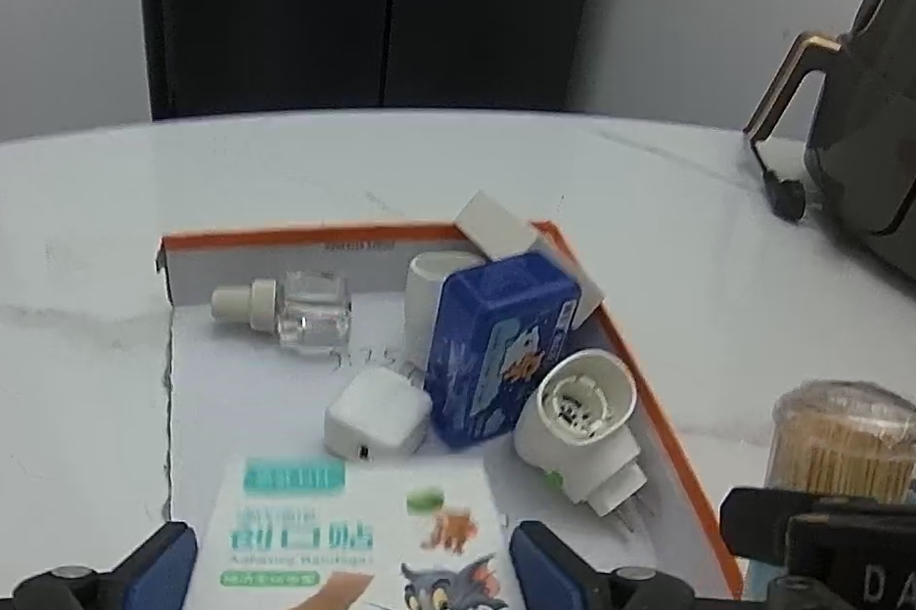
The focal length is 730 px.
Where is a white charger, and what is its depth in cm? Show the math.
Location: (374, 421)
Opposite edges: (325, 413), (430, 413)
Size in pixels = 430 - 325 = 105 px
Real size ≈ 4.8 cm
Depth = focal length * real size / size in pixels = 730 * 4.8 / 105 = 33.4 cm
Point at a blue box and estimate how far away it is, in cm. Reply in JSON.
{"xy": [501, 347], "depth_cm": 31.6}
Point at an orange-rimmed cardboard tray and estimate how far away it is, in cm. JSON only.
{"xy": [665, 492], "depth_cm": 31.4}
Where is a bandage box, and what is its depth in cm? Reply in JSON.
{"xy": [347, 601], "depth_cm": 12.5}
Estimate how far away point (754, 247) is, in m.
0.52
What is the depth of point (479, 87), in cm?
140.5
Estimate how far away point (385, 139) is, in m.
0.58
